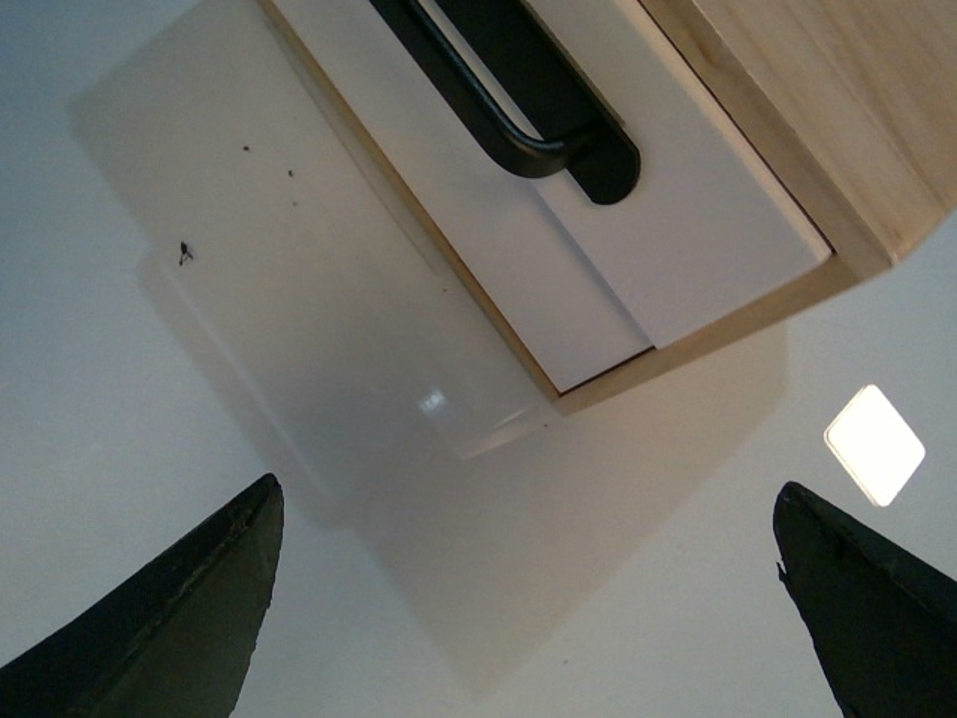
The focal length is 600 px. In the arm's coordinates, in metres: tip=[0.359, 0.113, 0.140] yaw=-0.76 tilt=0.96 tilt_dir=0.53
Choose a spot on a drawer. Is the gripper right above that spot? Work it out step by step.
Drawer: at (595, 284)
Going straight down, the gripper lands at: (319, 565)
Error right in the image: about 0.082 m
Error up in the image: about 0.108 m
Image right, in the arm's axes = (cos(yaw), sin(yaw)) = (cos(-0.76), sin(-0.76)) = (0.725, -0.689)
Image up, in the arm's axes = (-sin(yaw), cos(yaw)) = (0.689, 0.725)
Move = error right * image right + error up * image up = 0.082 * (0.725, -0.689) + 0.108 * (0.689, 0.725) = (0.134, 0.022) m
New position = tip + move = (0.359, 0.113) + (0.134, 0.022) = (0.493, 0.135) m
Distance to move = sqrt(0.134^2 + 0.022^2) = 0.136 m
Lined up (within 0.02 m)? 0.136 >= 0.02, so no
